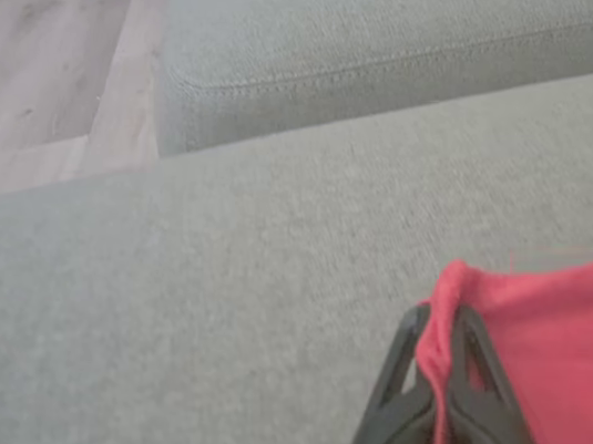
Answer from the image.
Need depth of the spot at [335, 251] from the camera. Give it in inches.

7.5

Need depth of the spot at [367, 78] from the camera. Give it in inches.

15.9

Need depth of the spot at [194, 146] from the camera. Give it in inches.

17.2

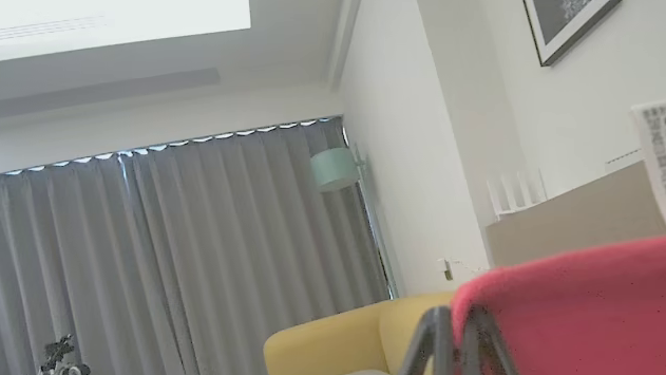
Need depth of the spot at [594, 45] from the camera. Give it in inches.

59.8

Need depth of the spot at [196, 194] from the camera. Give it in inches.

150.1

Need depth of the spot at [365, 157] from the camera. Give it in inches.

140.3

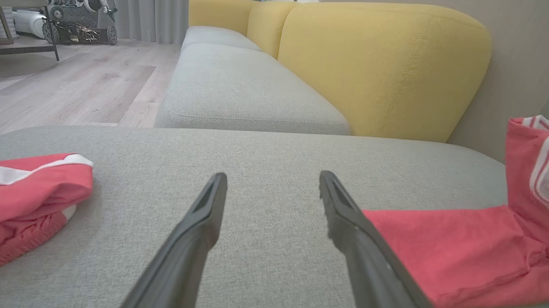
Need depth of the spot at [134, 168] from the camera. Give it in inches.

11.6

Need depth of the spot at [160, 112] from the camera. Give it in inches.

23.7

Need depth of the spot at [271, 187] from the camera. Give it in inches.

11.9

